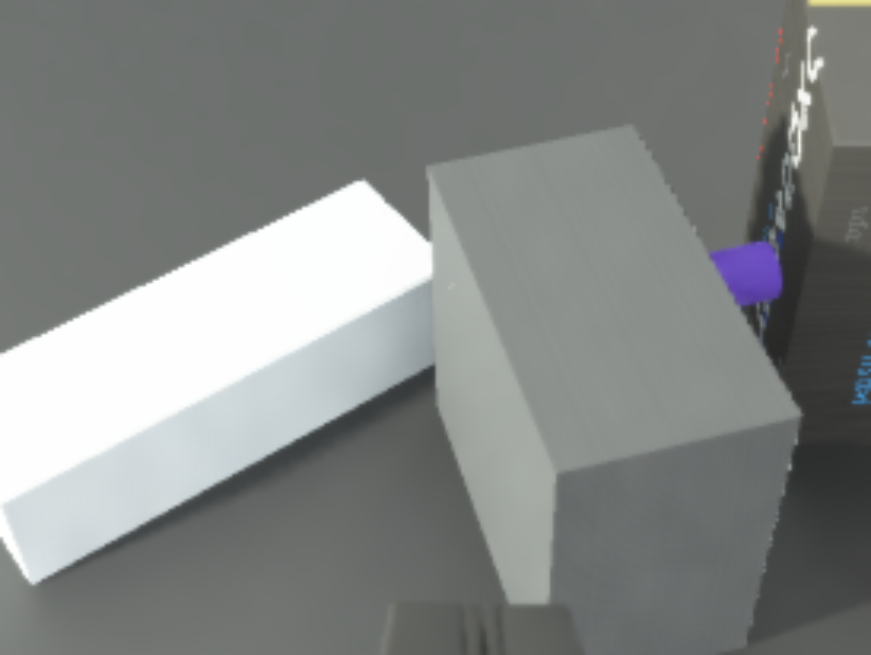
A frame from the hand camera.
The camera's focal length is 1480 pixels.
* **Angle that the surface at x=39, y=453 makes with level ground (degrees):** 0
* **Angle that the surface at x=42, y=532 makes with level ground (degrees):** 90
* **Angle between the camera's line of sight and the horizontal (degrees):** 47
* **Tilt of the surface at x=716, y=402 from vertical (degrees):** 90
